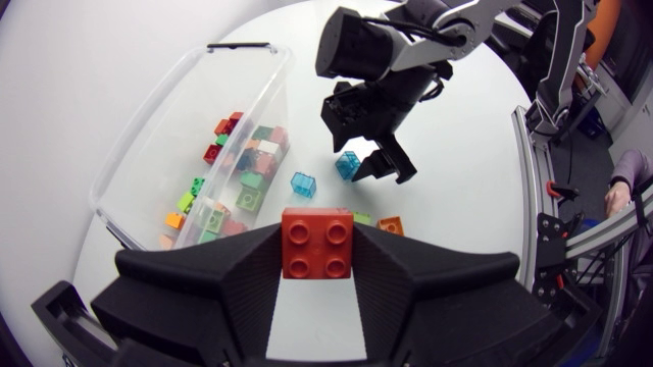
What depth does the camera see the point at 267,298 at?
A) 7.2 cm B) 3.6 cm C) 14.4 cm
A
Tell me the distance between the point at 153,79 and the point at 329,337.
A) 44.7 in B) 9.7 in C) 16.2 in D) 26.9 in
D
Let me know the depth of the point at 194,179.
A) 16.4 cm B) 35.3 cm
B
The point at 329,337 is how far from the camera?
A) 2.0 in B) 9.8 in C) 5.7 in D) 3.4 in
B
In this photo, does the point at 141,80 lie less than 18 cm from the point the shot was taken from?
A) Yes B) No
B
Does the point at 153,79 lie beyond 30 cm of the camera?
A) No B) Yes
B
